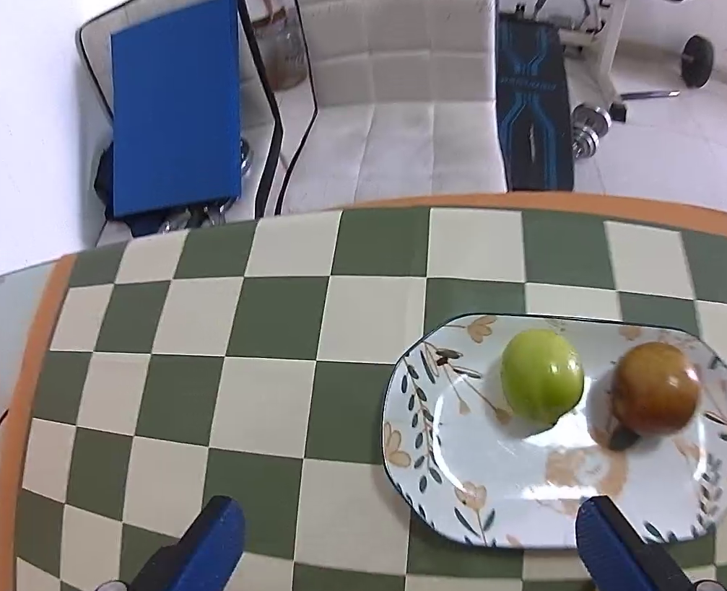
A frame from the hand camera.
**Question:** What distance is the spot at pixel (211, 230) from the camera at? Use inches. Just the number.
**Answer:** 16.7

**Question:** Along the viewing direction, how far away is the spot at pixel (592, 372)? Use inches. Just the number.
**Answer:** 11.3

**Question:** Say the depth of the spot at pixel (689, 122). Use inches. Just the number.
**Answer:** 56.1

**Question:** Distance of the spot at pixel (492, 494) from the lens? Use inches. Just the number.
**Answer:** 10.2

**Question:** how far away is the spot at pixel (150, 480) from the camera in this shot
Use inches. Just the number.
**Answer:** 12.2

**Question:** Along the viewing direction, how far away is the spot at pixel (501, 15)? Use inches. Just the number.
**Answer:** 60.3

